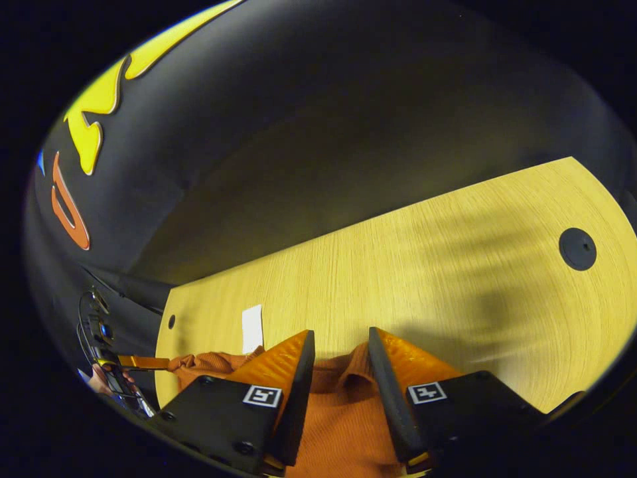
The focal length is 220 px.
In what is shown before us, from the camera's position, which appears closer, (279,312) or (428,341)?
(428,341)

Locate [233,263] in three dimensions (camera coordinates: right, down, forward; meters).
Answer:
(-0.159, 0.051, 0.372)

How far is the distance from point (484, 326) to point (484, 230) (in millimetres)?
115

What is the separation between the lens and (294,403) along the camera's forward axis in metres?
0.07

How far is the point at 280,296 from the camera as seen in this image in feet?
0.93

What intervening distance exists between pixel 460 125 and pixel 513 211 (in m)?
0.12

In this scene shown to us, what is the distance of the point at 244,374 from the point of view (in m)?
0.08

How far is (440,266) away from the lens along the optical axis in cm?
18.5

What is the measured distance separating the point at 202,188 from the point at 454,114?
0.26 metres

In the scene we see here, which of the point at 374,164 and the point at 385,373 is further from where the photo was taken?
the point at 374,164

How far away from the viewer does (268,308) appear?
281mm

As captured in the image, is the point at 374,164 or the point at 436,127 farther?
the point at 374,164

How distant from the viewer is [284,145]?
164 millimetres

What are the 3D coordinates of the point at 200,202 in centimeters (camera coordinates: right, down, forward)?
(-13.9, -4.8, 21.8)

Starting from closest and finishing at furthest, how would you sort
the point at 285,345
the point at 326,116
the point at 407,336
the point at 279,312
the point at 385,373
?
1. the point at 385,373
2. the point at 285,345
3. the point at 326,116
4. the point at 407,336
5. the point at 279,312

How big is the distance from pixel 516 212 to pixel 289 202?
0.863ft

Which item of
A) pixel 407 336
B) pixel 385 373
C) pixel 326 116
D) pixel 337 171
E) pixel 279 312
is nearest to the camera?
pixel 385 373

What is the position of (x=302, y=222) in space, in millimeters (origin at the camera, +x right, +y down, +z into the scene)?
(-20, -25, 272)

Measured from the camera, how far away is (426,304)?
0.562ft

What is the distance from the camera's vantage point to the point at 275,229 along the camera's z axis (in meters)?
0.28

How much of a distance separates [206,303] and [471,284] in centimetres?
45.5

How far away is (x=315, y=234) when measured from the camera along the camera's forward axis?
299mm

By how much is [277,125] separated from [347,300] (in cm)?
20.5
